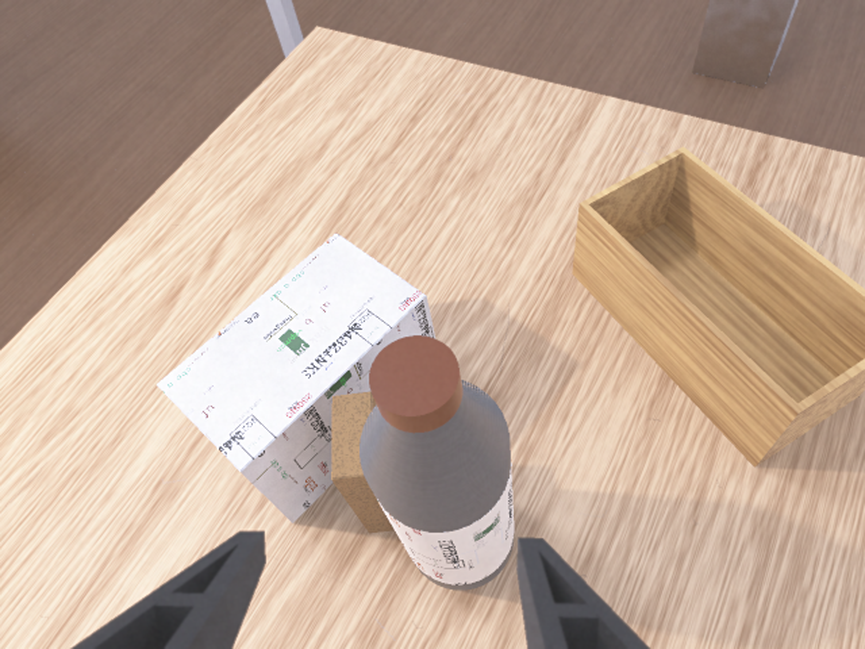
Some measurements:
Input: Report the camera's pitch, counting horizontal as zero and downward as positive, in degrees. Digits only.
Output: 56
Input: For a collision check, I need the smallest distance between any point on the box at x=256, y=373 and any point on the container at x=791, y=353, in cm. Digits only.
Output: 11.5
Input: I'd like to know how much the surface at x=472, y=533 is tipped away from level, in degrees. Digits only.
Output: 90
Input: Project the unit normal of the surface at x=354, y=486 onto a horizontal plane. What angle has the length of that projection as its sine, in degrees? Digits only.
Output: 90
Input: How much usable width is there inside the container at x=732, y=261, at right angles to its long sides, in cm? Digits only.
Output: 7.3
